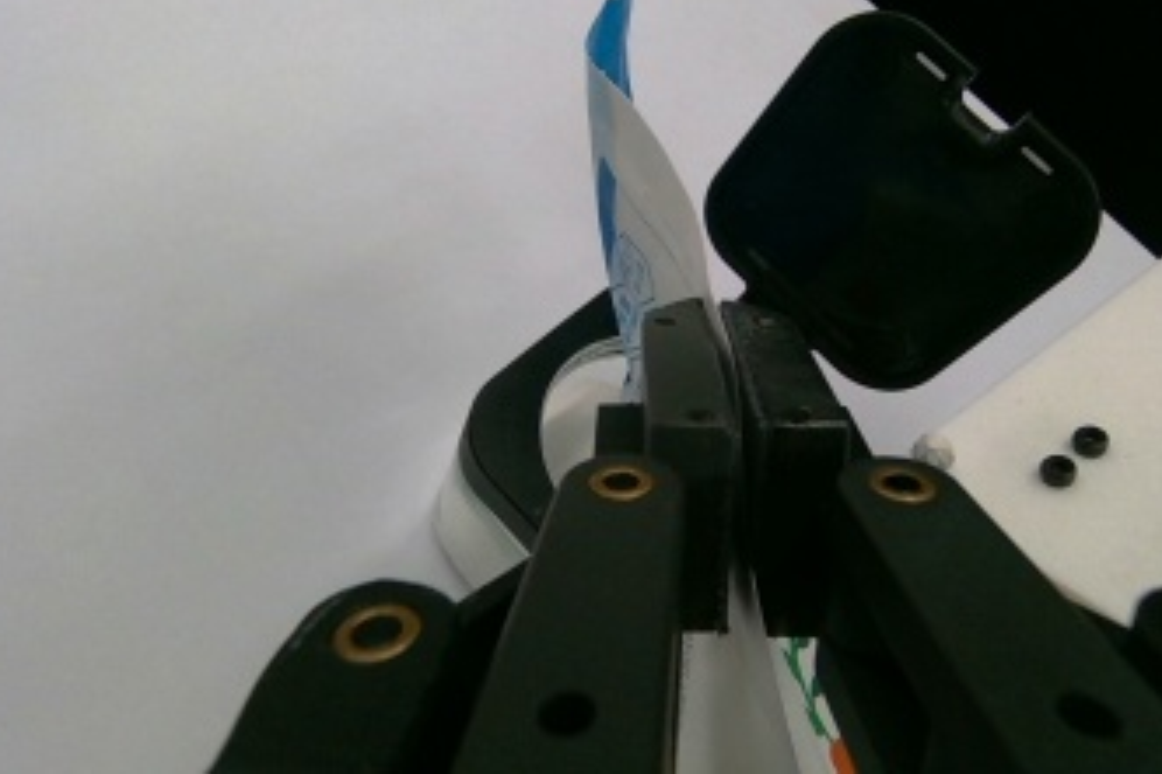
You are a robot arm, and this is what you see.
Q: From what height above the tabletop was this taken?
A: 9 inches.
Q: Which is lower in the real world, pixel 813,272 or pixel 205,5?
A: Pixel 205,5.
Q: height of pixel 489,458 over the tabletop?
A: 3 inches.
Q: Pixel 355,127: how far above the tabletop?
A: 0 inches.
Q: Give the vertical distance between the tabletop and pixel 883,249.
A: 5 inches.
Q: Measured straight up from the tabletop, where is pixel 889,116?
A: 6 inches.
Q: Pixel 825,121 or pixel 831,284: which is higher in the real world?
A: Pixel 825,121.
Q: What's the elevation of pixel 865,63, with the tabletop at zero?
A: 6 inches.
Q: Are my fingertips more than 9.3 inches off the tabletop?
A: Nope.
